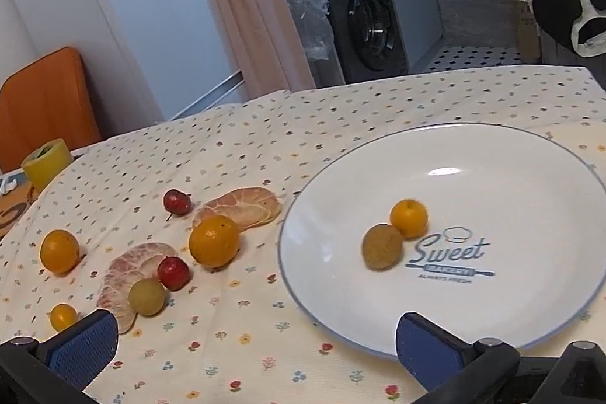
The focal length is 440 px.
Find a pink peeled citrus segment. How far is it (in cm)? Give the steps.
Position in the image: (250, 208)
Edge pixels: (230, 191), (241, 230)
Size in the image = √((241 - 230)² + (230 - 191)²) = 41 px
True size ≈ 3.4 cm
Depth = focal length · true size / size in the image = 440 · 3.4 / 41 = 36.5 cm
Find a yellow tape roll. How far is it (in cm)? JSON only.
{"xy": [52, 155], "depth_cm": 59.6}
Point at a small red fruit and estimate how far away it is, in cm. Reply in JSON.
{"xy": [172, 268], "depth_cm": 31.5}
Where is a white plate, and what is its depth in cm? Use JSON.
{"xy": [516, 250], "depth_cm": 23.0}
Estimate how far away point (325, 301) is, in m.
0.233
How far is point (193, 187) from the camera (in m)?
0.441
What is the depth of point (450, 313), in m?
0.217
